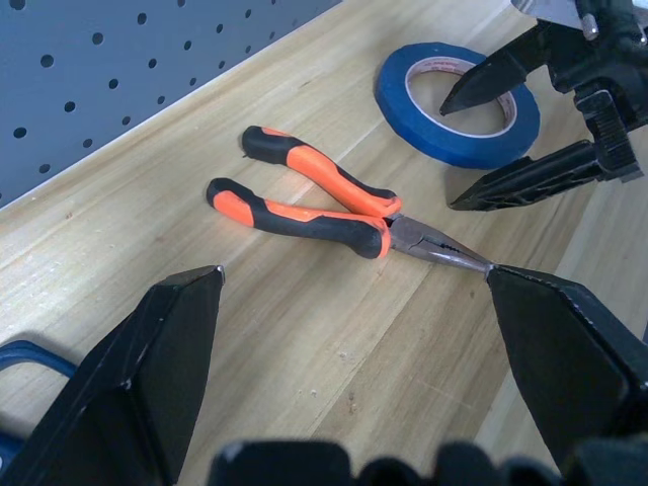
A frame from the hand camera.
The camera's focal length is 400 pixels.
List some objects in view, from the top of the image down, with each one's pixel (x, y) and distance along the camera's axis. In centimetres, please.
1. blue pegboard: [76, 76]; 18.1 cm
2. blue tape roll: [521, 113]; 26.7 cm
3. orange and black pliers: [375, 225]; 19.8 cm

